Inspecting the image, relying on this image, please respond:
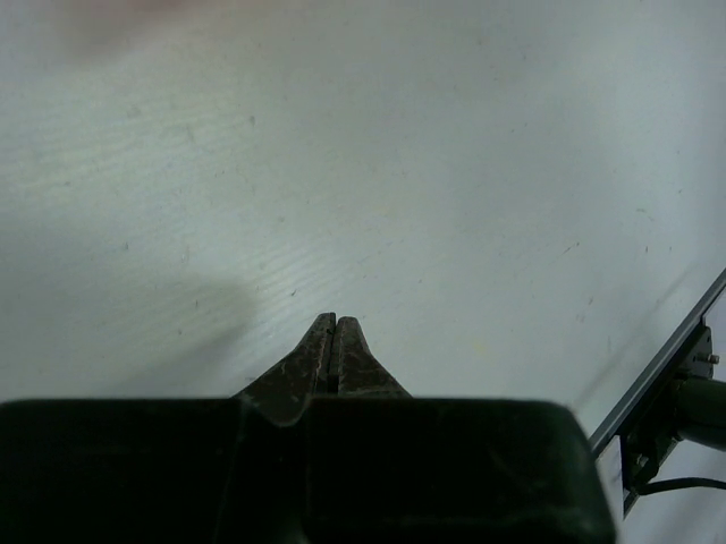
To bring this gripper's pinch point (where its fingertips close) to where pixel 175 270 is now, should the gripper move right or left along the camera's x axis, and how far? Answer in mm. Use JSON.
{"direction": "left", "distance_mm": 57}

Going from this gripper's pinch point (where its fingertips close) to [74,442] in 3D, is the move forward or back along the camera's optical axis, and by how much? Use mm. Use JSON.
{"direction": "back", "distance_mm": 117}

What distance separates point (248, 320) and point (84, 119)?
8.6 centimetres

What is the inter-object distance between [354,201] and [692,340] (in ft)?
1.473

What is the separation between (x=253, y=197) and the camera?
16.9cm

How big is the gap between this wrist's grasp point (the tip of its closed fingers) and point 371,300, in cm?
5.9

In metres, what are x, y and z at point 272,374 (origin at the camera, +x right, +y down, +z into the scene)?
(-0.017, 0.021, 0.094)

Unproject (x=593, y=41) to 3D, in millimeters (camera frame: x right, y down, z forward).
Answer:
(164, -162, 302)

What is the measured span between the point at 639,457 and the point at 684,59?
358mm

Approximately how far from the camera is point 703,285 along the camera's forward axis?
477 mm

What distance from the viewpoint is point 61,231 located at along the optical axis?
0.440 feet

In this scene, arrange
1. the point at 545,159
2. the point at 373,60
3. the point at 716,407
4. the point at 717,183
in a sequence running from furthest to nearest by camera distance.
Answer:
the point at 717,183, the point at 716,407, the point at 545,159, the point at 373,60

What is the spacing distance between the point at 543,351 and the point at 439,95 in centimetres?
18.1

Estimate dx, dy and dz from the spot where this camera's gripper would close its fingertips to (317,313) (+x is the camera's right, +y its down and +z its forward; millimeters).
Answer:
(-11, -1, 41)

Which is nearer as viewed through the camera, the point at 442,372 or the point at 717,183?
the point at 442,372

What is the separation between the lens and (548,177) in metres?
0.284

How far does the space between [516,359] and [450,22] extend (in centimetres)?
19.7

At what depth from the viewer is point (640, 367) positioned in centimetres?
39.6

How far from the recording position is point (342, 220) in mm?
193

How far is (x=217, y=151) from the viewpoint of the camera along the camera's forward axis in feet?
0.523

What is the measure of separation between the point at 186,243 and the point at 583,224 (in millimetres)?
274

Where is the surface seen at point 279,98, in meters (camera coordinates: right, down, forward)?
(-0.029, -0.069, 0.171)

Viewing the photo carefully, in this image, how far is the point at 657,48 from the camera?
0.361 meters

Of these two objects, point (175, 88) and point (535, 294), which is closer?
point (175, 88)

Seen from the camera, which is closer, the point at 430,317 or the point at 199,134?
the point at 199,134

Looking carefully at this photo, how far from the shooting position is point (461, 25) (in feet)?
0.742

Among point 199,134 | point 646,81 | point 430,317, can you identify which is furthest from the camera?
point 646,81
